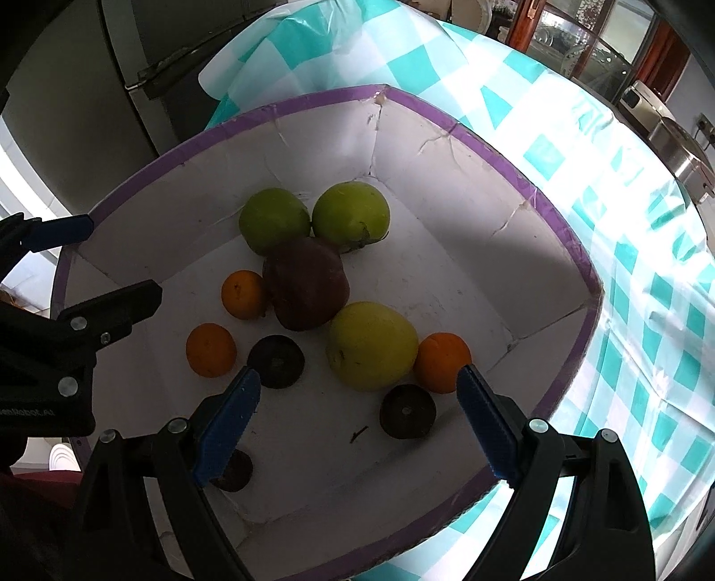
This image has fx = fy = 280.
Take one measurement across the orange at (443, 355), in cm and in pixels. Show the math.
Real span ≈ 4.5 cm
Opposite edges: (424, 388), (456, 335)
Span in the image = √((456 - 424)² + (388 - 335)²) = 62 px
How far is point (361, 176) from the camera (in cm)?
28.4
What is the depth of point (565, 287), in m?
0.155
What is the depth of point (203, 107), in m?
0.379
